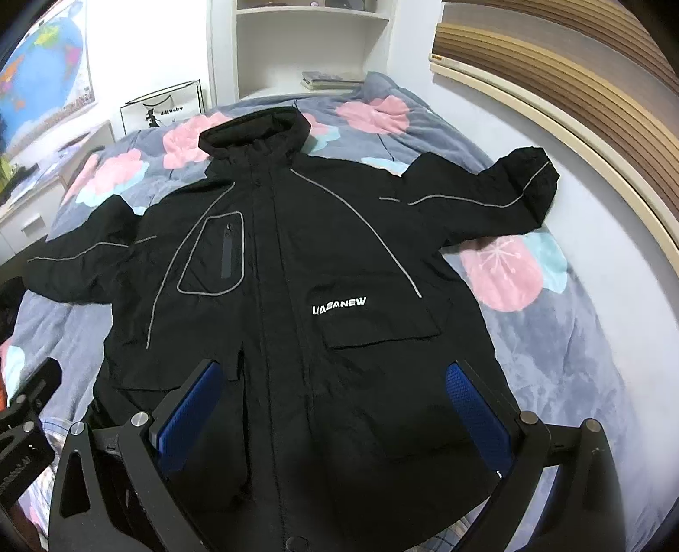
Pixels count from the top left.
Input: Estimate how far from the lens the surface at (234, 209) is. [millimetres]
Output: Roughly 438 mm.
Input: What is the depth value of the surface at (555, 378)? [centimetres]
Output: Roughly 27.7 cm.
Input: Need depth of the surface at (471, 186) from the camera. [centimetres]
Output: Roughly 48.5 cm.
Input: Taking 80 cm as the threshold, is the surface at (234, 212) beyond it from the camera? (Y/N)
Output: N.
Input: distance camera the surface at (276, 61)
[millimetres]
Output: Roughly 802 mm.
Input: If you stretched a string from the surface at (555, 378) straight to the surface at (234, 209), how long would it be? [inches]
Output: Roughly 23.8 in.
